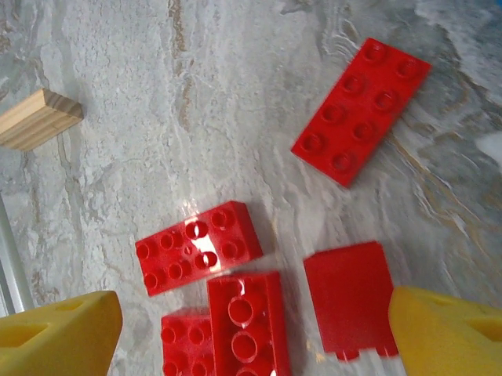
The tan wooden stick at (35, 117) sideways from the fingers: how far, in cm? 14.6 centimeters left or so.
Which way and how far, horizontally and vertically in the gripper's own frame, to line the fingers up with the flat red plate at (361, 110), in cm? The gripper should go 4.8 centimeters right and 4.5 centimeters up.
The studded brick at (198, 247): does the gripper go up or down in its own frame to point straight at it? In the gripper frame, the vertical direction toward the studded brick at (198, 247) is down.
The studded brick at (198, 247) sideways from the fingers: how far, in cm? 2.9 centimeters left or so.
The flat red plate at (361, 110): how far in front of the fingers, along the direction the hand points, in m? Around 0.070 meters to go.
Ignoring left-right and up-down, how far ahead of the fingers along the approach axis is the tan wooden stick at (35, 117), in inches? 5.3 inches forward.
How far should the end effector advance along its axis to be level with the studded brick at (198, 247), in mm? Something like 61 millimeters.
